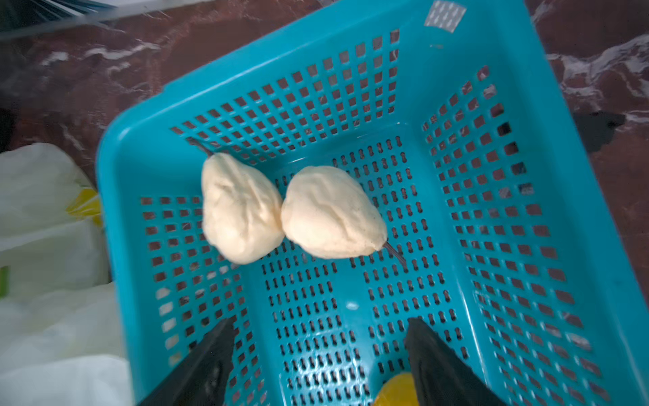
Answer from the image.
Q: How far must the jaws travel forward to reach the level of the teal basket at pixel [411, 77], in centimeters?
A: 12.5 centimeters.
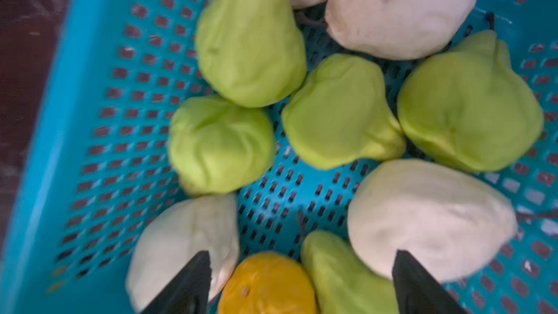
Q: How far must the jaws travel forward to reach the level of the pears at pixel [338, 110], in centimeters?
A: 6.9 centimeters.
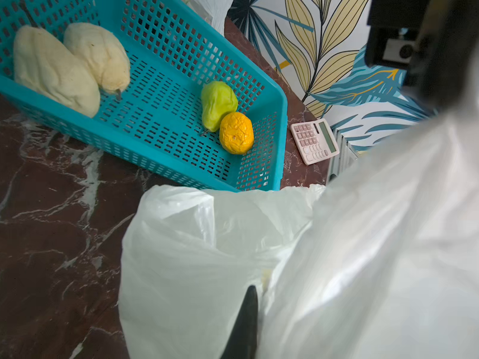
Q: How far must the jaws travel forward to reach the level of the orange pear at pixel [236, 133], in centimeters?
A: 30.2 centimeters.
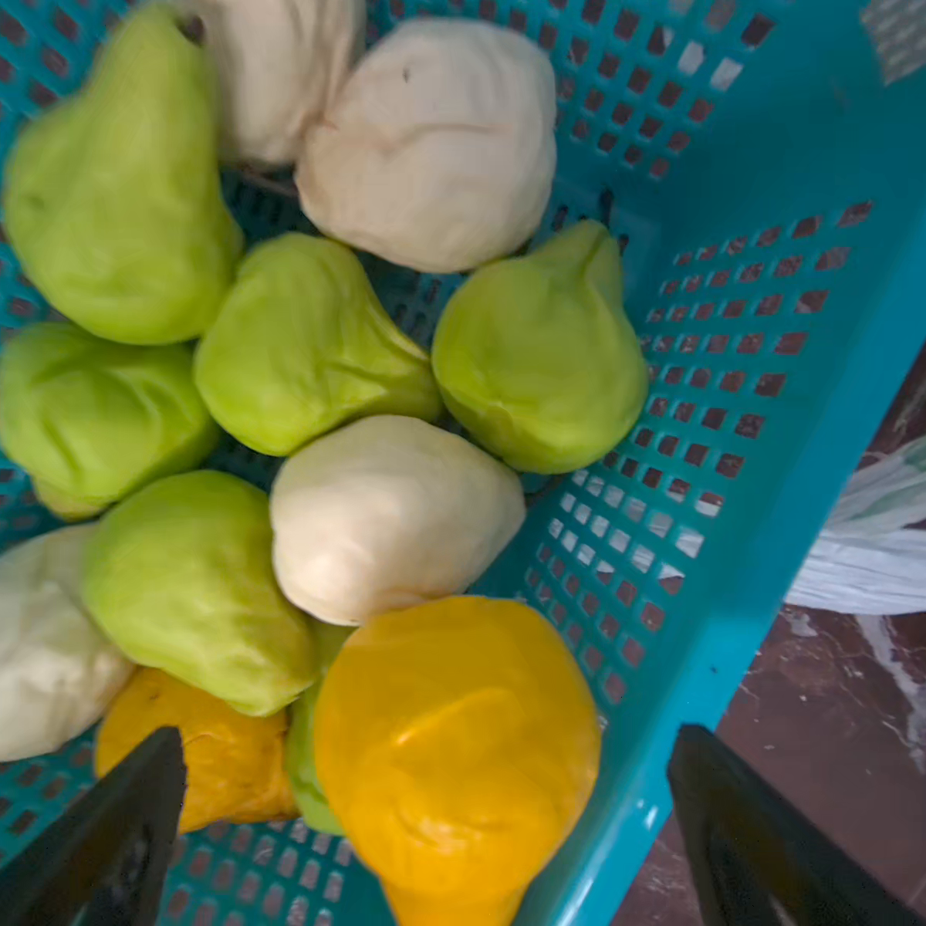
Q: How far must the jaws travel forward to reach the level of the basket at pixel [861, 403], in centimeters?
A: 4.3 centimeters.
